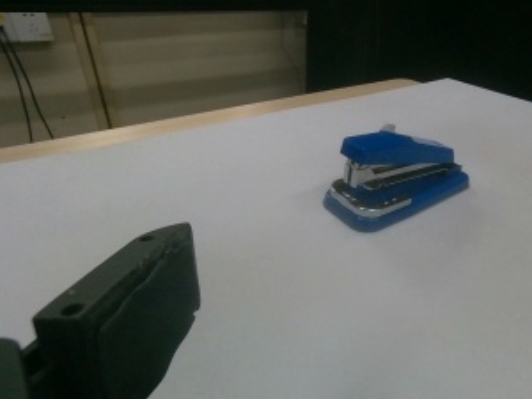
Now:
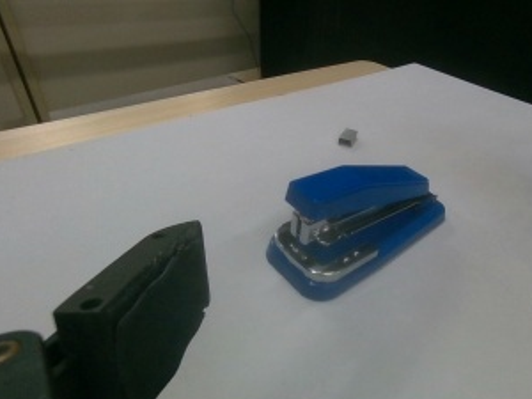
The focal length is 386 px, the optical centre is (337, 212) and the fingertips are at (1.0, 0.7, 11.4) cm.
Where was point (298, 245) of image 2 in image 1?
[349, 191]
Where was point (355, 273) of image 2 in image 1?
[394, 215]
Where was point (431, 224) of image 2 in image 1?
[457, 187]
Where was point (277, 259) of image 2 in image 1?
[331, 205]
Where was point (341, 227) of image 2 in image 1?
[382, 179]
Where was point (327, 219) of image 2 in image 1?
[372, 169]
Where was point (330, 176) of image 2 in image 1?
[374, 136]
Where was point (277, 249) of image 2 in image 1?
[332, 198]
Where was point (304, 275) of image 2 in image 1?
[353, 213]
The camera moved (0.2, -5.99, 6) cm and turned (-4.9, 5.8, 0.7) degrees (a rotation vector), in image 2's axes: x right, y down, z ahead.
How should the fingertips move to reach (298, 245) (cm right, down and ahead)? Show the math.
In image 1: (349, 191)
Lens distortion: small
Without the rotation = (349, 191) rotated by (4.9, -5.8, -0.7) degrees = (309, 158)
Parallax in y = 158 − 245 = -87 px
Pixels from centre = 158 − 212 = -54 px
Depth = (focal length × move down − pixels from centre × move ahead) ÷ parallax = (386 × (-5.99) − (-54) × 6) ÷ (-87) = (-2312.14 − (-324)) ÷ (-87) = -1988.14 ÷ (-87) = 22.9 cm
Right of the camera = (x − centre x) × depth ÷ focal length = (298 − 337) × 22.9 ÷ 386 = -2.3 cm
Down from the camera = (y − centre y) × depth ÷ focal length = (245 − 212) × 22.9 ÷ 386 = 2.0 cm
From the fingertips = (right, down, depth) − fingertips = (-2.3, 2.0, 22.9) − (1.0, 0.7, 11.4) = (-3.3, 1.3, 11.5) cm
Between the fingers? no
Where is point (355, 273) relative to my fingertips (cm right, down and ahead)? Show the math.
In image 1: (394, 215)
Lens distortion: small
Without the rotation = (394, 215) rotated by (4.9, -5.8, -0.7) degrees = (354, 182)
Parallax in y = 182 − 273 = -91 px
Pixels from centre = 182 − 212 = -30 px
Depth = (focal length × move down − pixels from centre × move ahead) ÷ parallax = (386 × (-5.99) − (-30) × 6) ÷ (-91) = (-2312.14 − (-180)) ÷ (-91) = -2132.14 ÷ (-91) = 23.4 cm
Right of the camera = (x − centre x) × depth ÷ focal length = (355 − 337) × 23.4 ÷ 386 = 1.1 cm
Down from the camera = (y − centre y) × depth ÷ focal length = (273 − 212) × 23.4 ÷ 386 = 3.7 cm
From the fingertips = (right, down, depth) − fingertips = (1.1, 3.7, 23.4) − (1.0, 0.7, 11.4) = (0.1, 3.0, 12.0) cm
Between the fingers? no
